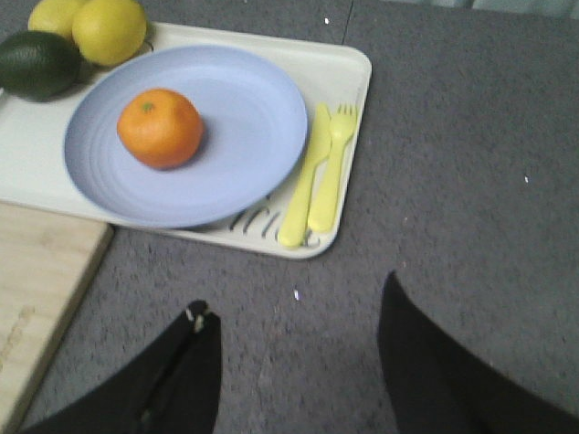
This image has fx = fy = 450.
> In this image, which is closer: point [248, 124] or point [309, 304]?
point [309, 304]
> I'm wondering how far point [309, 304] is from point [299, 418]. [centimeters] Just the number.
8.2
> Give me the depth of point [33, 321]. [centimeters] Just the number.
34.6
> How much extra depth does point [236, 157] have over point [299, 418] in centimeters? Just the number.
11.5
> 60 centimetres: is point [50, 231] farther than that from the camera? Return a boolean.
false
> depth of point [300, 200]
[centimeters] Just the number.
39.9
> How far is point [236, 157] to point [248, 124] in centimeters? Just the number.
4.3
